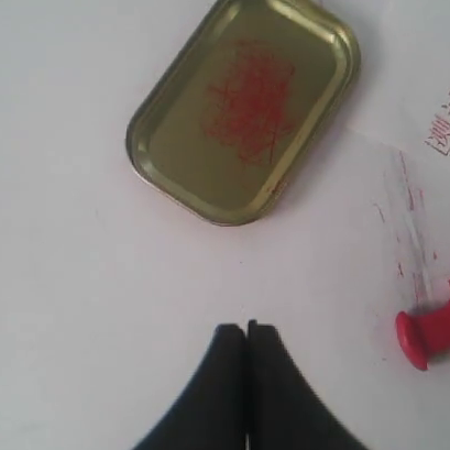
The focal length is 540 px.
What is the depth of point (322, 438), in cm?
7.4
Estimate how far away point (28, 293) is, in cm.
25.9
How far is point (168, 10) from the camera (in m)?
0.304
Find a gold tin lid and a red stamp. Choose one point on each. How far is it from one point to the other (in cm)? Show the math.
Gold tin lid: pixel (219, 136), depth ≈ 28.6 cm
Red stamp: pixel (449, 122), depth ≈ 29.8 cm
Offset across the image ≈ 12.5 cm
Depth offset = 29.8 − 28.6 = 1.2 cm
Distance = √(offset across the image² + depth offset²) = √(12.5² + 1.2²) = 12.6 cm
